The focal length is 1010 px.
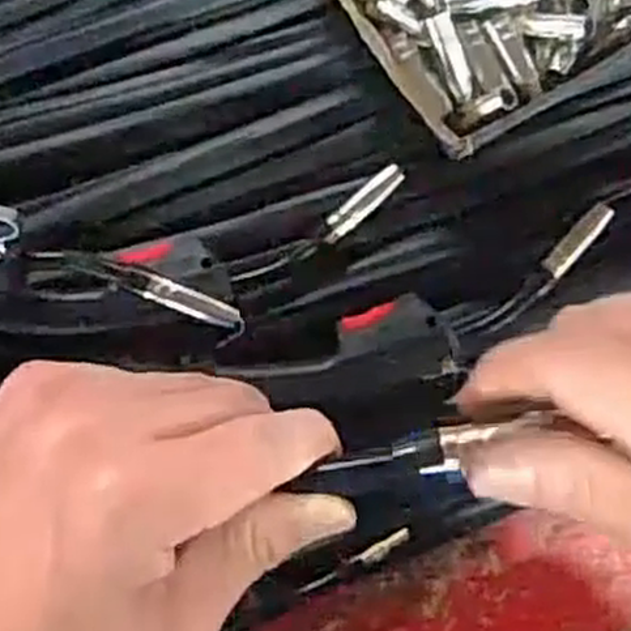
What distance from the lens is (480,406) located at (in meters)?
0.316

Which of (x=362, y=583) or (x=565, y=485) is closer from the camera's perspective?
(x=565, y=485)

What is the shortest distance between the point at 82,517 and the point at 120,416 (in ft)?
0.101

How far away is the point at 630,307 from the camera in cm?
29.3

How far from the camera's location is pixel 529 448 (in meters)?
0.292

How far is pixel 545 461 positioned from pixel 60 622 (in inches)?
5.49

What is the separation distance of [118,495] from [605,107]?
17.47 inches

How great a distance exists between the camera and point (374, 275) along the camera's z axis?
1.966 ft

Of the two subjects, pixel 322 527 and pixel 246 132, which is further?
pixel 246 132

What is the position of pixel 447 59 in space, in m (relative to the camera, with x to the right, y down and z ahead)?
(0.076, -0.147, 0.569)

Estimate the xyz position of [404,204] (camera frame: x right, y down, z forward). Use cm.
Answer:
(5.3, -6.7, 59.9)

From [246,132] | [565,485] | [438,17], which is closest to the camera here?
[565,485]

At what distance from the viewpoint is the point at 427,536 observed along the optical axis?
664mm

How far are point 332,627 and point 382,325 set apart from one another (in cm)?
20.0

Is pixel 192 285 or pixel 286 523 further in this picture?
pixel 192 285

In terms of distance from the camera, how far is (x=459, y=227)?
1.979ft

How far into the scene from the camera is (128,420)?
0.967 ft

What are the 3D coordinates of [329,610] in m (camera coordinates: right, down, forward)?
(0.010, 0.183, 0.660)

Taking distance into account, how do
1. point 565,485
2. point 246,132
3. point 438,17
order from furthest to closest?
point 246,132 → point 438,17 → point 565,485

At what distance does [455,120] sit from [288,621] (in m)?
0.327

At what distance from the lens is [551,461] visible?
0.957ft

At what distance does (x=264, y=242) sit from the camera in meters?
0.599

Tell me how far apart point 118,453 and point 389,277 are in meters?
0.335
